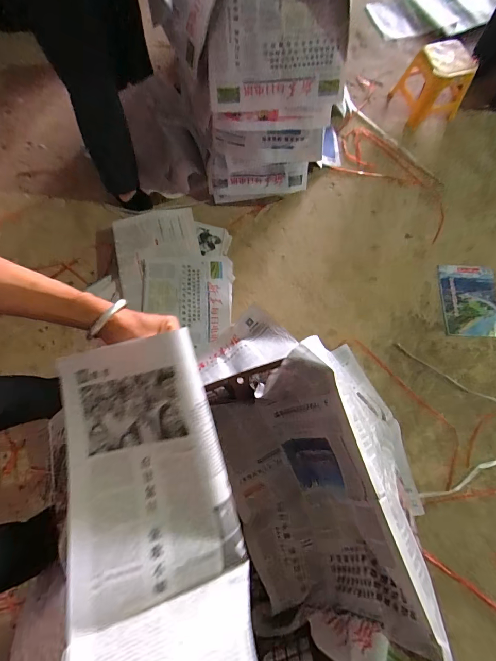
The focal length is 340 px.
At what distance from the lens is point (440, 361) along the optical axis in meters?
1.140

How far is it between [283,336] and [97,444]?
0.483m

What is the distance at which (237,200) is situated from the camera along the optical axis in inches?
47.36

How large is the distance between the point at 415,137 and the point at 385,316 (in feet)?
2.746

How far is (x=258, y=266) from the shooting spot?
3.954ft

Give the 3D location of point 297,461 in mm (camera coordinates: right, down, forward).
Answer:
(100, 261, 711)

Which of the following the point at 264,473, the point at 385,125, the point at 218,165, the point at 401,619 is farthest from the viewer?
the point at 385,125

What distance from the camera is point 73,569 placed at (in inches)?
14.27

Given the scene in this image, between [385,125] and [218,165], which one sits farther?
[385,125]

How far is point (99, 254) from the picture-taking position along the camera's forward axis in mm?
1198

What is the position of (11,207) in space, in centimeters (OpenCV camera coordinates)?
(-90.1, -47.2, 125.5)

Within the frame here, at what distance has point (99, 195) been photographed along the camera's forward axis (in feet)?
3.981

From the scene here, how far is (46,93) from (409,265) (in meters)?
1.610

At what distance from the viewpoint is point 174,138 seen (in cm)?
125.5

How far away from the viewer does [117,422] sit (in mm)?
400

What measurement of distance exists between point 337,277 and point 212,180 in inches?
22.24

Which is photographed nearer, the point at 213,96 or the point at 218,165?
the point at 213,96

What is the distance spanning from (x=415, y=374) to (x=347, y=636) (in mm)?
780

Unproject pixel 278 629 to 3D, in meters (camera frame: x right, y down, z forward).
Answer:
(0.054, 0.517, 0.638)

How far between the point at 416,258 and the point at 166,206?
0.945 metres

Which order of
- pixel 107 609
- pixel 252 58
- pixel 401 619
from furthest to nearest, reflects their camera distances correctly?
pixel 252 58 > pixel 401 619 > pixel 107 609

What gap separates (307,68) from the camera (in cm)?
84.6

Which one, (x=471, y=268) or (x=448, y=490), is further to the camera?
(x=471, y=268)
